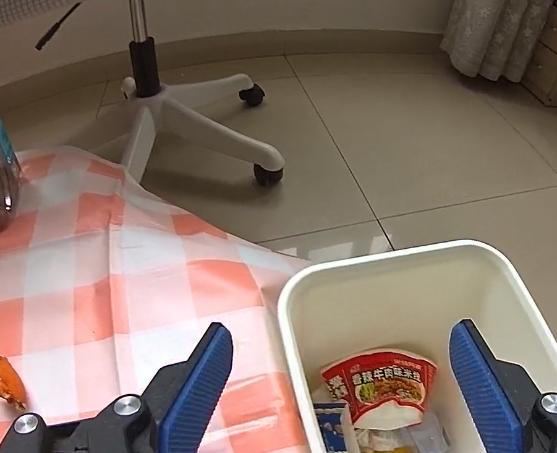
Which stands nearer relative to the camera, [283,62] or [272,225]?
[272,225]

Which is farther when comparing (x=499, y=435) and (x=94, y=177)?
(x=94, y=177)

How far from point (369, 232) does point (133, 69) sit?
0.554 m

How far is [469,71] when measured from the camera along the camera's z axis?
107.9 cm

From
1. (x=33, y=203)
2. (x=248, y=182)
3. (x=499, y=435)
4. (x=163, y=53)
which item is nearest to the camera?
(x=499, y=435)

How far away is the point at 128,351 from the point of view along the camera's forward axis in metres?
0.266

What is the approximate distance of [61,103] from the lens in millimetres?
1028

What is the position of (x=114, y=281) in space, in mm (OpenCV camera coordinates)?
(-142, 46, 304)

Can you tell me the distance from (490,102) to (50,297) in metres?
1.268

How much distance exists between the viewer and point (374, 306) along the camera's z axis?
36.4 cm

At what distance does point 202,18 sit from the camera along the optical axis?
1056mm

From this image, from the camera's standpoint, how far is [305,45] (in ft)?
3.881

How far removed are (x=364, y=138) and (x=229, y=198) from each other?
1.211 ft

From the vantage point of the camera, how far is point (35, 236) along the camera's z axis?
13.27 inches

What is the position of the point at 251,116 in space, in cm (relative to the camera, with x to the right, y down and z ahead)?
(-7.2, -27.5, 93.4)

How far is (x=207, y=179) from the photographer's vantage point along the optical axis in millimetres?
776

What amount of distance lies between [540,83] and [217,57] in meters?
1.155

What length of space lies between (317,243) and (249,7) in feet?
2.726

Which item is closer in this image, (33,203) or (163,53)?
(33,203)

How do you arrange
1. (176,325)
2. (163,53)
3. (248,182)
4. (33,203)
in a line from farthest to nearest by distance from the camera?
(163,53) > (248,182) > (33,203) > (176,325)

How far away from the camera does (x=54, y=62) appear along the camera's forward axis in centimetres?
100.6

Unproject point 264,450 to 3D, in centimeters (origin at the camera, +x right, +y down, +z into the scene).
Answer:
(-1.4, 14.7, 22.1)

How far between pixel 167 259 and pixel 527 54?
1.316 metres
